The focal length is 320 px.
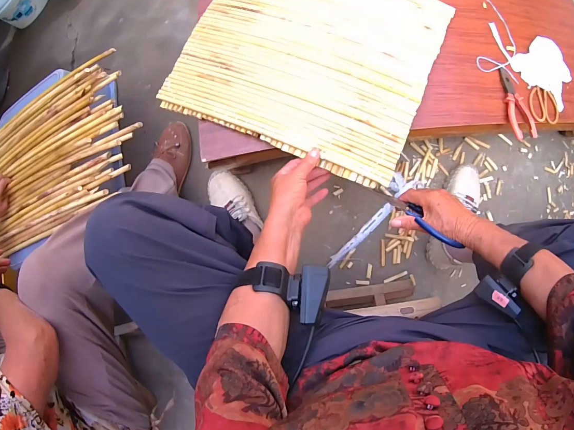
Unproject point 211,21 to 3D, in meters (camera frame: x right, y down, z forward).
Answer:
(-0.151, -0.351, 0.497)

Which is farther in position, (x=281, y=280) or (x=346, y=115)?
(x=346, y=115)

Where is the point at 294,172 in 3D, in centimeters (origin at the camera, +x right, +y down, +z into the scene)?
(1.0, -5.8, 43.4)

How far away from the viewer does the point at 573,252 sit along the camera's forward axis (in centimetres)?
29.0

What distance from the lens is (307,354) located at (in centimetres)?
33.9

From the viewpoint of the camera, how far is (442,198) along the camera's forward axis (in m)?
0.407

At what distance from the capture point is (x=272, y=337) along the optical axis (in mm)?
315

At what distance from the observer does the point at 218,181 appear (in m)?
0.683

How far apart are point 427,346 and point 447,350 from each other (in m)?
0.021

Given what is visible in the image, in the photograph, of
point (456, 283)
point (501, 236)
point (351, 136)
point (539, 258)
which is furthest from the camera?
point (456, 283)

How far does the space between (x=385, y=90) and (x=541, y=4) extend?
1.639ft

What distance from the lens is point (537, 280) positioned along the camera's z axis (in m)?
0.282

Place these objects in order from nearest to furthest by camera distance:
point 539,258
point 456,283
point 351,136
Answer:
point 539,258, point 351,136, point 456,283

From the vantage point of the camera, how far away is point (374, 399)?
8.08 inches

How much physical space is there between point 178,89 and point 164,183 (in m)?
0.211

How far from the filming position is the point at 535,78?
44.1cm

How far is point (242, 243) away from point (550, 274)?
44.2 cm

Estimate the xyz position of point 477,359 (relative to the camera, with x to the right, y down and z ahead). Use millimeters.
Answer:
(175, 137, 238)

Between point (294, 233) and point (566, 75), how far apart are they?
628 mm

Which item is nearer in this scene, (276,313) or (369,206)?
(276,313)

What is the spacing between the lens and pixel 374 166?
0.445 meters

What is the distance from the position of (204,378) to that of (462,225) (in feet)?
1.202

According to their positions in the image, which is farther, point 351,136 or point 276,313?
point 351,136
